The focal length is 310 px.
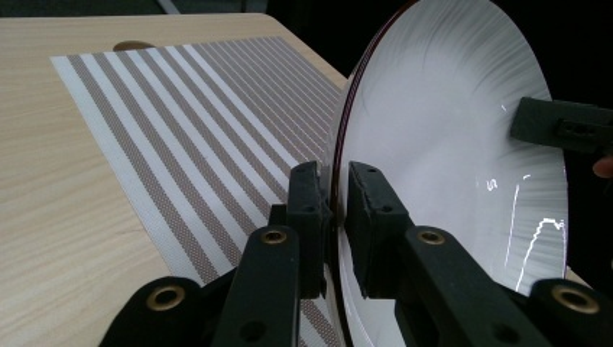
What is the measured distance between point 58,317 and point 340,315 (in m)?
0.18

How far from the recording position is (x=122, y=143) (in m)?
0.27

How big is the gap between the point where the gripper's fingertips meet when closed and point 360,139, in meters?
0.04

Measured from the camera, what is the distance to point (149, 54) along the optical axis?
14.29 inches

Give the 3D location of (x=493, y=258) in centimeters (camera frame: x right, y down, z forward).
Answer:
(11.4, 5.1, 18.9)

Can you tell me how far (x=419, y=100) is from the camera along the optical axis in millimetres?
165

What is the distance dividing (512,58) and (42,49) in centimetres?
41.2

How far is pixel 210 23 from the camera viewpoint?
0.46 metres

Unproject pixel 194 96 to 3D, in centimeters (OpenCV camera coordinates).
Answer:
(-12.1, -8.4, 33.7)

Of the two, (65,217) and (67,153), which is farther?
(67,153)

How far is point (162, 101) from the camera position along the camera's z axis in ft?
1.04

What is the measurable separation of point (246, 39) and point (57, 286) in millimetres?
382

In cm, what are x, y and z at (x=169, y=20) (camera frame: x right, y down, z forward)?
(-18.7, -20.9, 42.5)

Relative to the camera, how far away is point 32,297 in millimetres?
180

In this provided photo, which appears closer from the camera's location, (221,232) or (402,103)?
(402,103)

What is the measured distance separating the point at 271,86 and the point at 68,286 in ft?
0.95

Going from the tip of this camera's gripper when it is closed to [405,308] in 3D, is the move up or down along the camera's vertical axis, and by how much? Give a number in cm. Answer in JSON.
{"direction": "down", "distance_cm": 2.3}

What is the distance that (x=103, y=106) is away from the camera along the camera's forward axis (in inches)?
11.38

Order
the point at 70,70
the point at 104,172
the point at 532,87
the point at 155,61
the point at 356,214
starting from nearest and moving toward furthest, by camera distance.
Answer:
the point at 356,214
the point at 532,87
the point at 104,172
the point at 70,70
the point at 155,61

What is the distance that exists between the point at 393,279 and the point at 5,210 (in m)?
0.26

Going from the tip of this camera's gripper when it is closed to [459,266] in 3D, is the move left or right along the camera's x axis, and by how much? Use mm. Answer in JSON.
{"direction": "right", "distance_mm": 20}

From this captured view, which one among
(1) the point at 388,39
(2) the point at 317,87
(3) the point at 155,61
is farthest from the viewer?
(2) the point at 317,87

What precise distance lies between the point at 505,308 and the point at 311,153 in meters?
0.29

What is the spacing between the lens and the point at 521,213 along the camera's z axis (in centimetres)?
19.1

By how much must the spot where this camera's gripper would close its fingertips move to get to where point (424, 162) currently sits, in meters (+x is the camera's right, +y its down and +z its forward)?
(0.055, -0.014, 0.059)

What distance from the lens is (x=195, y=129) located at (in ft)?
1.00
